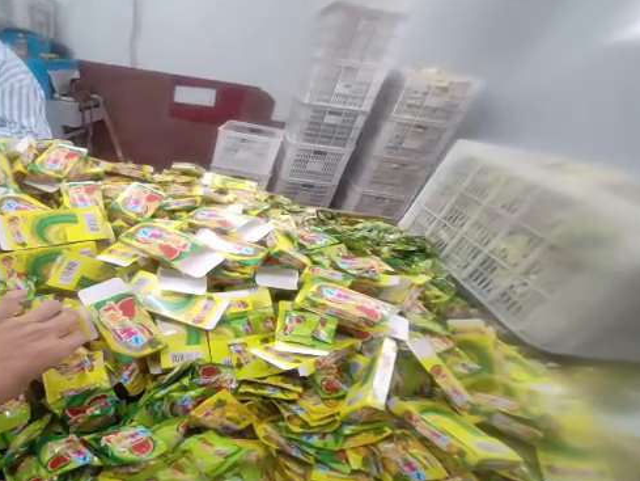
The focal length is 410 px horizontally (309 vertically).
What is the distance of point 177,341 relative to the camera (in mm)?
446

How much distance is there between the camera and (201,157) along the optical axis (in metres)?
3.807

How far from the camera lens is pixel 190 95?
311.9 cm

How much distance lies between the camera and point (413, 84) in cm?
273.6

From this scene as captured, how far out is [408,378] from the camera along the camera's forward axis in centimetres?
47.9

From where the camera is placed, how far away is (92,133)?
3280 mm

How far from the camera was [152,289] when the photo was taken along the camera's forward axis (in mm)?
457

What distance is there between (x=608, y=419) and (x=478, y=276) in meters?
0.365

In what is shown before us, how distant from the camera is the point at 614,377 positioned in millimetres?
837

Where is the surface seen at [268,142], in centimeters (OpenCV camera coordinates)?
(-38.6, -89.5, 293.9)

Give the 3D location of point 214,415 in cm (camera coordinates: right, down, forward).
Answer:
(-10.5, 23.2, 37.9)

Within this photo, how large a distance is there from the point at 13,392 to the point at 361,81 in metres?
2.791

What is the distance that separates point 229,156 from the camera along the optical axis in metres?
2.838

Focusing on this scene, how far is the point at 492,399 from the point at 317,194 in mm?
2637

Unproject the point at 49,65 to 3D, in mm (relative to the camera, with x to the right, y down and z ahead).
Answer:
(-1874, -1633, 2668)
